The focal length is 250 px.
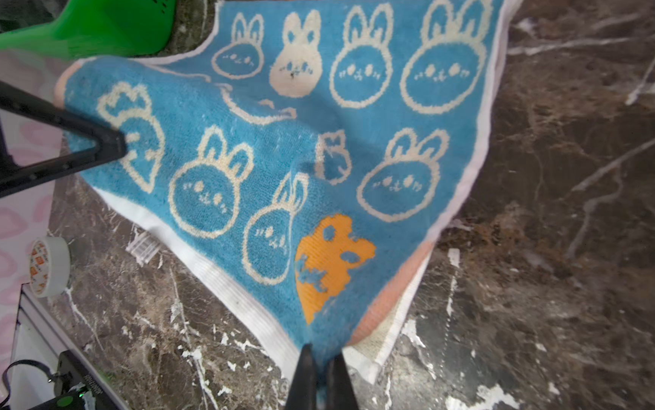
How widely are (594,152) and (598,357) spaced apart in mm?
102

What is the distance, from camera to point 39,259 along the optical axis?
0.392 meters

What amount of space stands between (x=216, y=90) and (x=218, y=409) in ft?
0.904

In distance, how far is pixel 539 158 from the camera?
0.153 m

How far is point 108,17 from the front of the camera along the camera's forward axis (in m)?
0.243

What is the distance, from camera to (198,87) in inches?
6.40

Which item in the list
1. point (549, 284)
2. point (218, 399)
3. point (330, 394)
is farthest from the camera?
point (218, 399)

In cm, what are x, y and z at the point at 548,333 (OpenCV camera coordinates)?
(12.4, 6.8, 14.5)

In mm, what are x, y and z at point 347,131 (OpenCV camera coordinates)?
(14, -50, 189)

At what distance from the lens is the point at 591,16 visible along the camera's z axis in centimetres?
14.8

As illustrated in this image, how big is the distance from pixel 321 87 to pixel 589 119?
16.7 cm

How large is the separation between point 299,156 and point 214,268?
0.090 m

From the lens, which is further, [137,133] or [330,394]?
[137,133]

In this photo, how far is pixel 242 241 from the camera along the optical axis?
16.3 centimetres

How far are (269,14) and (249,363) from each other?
297 mm

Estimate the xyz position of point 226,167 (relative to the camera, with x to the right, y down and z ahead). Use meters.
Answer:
(-0.068, -0.023, 0.167)

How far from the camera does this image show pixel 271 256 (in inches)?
6.07

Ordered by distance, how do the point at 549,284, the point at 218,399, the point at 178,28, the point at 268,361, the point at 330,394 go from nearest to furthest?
the point at 330,394 < the point at 549,284 < the point at 268,361 < the point at 218,399 < the point at 178,28

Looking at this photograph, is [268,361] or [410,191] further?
[268,361]

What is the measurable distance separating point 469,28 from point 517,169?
86 millimetres

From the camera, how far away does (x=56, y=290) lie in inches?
15.39

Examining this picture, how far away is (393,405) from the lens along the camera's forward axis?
17.7 cm
